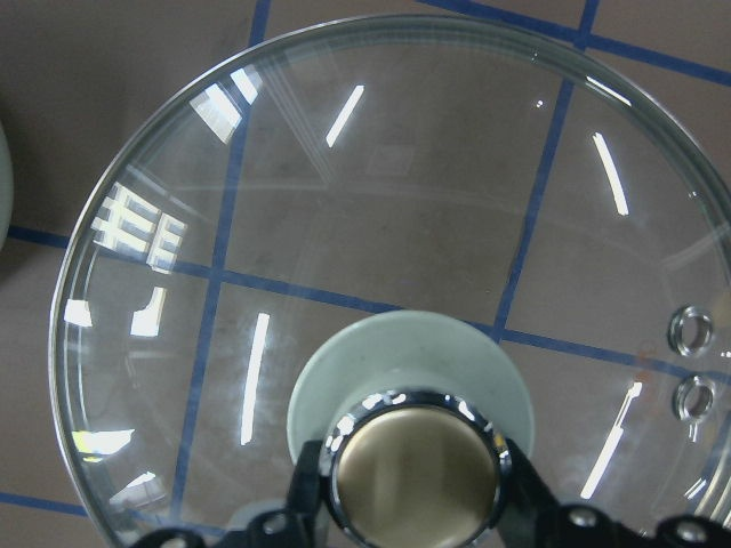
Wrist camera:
The spot at pixel (284,88) is how far from the camera?
(A) 38.0 cm
(B) 19.3 cm
Answer:
B
How far is the spot at pixel (464,262) from where the picture was taken?
(A) 17.9 cm
(B) 40.5 cm
(C) 26.9 cm
(D) 11.9 cm
Answer:
B
Find how much deeper the spot at pixel (107,151) is than the spot at pixel (515,434) in this image.
(A) 24.1 cm
(B) 14.1 cm
Answer:
A
How far away from the viewer does the spot at pixel (224,97) sit?
(A) 33.9 cm
(B) 18.4 cm
Answer:
B
Quick one: the spot at pixel (11,324) nearer the lens than the spot at pixel (104,330)?
(A) No
(B) Yes
Answer:
A
How far apart are the spot at pixel (515,434) and the spot at pixel (284,88) in real space, point to point?
(A) 31.1 cm
(B) 3.0 cm
(C) 14.2 cm
(D) 6.5 cm
Answer:
C
What's the distance between the spot at pixel (11,324) and the spot at pixel (107,151)?
(A) 53.1 cm
(B) 16.3 cm
(C) 9.0 cm
(D) 29.4 cm
Answer:
B
